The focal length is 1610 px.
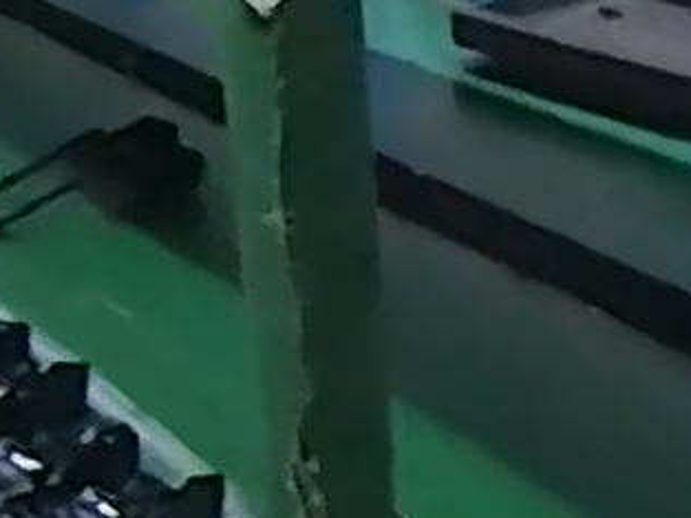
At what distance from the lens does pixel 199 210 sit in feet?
4.089

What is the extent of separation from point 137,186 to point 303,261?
62.9 cm

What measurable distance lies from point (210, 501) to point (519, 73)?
715 millimetres

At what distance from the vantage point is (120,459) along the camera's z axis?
83.3 cm

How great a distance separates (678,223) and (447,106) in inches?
9.11

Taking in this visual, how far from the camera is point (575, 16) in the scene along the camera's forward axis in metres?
1.502

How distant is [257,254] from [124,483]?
249mm

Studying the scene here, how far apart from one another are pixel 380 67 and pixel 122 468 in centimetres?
68.1

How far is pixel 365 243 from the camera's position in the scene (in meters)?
0.625

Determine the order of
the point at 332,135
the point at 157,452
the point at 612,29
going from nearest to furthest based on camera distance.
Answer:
the point at 332,135, the point at 157,452, the point at 612,29

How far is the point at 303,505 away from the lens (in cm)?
67.7

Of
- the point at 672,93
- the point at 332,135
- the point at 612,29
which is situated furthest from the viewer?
the point at 612,29

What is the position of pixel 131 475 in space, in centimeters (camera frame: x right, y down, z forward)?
(-11.1, 11.2, 83.0)

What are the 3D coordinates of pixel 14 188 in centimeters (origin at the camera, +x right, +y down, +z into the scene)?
(-25.4, -5.4, 122.6)

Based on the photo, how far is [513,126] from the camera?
4.660ft

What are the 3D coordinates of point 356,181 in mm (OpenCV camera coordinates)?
(4, -29, 599)

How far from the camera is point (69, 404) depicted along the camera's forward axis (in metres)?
0.915

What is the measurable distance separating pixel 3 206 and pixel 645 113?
0.538m

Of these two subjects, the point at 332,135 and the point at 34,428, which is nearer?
the point at 332,135

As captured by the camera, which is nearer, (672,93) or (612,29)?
(672,93)

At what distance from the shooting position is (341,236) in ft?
2.036

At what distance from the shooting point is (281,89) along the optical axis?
0.581 meters

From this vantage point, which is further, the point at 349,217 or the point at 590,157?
the point at 590,157
